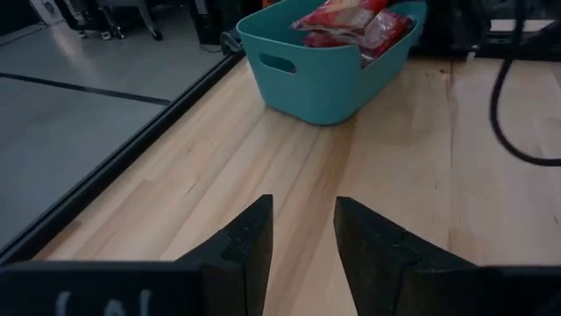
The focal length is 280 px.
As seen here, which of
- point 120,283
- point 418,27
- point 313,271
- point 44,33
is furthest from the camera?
point 44,33

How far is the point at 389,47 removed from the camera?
0.398m

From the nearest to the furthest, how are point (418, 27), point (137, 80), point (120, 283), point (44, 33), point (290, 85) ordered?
point (120, 283) < point (290, 85) < point (418, 27) < point (137, 80) < point (44, 33)

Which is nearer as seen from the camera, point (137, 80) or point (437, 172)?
point (437, 172)

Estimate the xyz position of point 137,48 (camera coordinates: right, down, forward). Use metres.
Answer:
(-1.597, -1.227, 3.095)

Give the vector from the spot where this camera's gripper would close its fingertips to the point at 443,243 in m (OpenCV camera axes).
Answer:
(0.136, 0.056, 0.145)

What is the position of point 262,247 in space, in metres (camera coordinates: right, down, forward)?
(-0.005, 0.024, 0.078)

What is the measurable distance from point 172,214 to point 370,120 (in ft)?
0.927

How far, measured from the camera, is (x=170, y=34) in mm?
3318

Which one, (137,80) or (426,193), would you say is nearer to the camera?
(426,193)

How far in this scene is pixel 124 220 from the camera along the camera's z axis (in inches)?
12.29

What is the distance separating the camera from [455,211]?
278 millimetres

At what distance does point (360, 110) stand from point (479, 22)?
6.68 inches

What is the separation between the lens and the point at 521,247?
0.245 metres

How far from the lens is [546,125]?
1.151ft

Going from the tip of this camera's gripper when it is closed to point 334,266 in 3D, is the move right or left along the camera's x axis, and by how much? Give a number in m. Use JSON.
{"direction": "right", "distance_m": 0.036}

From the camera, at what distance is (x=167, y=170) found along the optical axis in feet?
1.198

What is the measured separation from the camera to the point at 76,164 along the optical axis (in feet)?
5.538

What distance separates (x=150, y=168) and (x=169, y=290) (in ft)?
1.225

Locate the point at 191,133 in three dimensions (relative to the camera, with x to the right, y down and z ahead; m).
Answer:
(-0.135, -0.039, 0.421)

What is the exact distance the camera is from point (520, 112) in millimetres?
373

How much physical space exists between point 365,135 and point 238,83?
0.258 metres

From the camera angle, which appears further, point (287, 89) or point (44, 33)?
point (44, 33)

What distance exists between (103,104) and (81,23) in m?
2.259

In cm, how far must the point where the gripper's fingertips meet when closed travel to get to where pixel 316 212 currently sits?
18.9

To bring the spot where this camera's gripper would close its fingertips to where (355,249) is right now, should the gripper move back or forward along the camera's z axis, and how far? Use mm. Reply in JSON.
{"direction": "back", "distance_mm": 25}

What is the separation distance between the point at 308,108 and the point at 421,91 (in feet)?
0.621
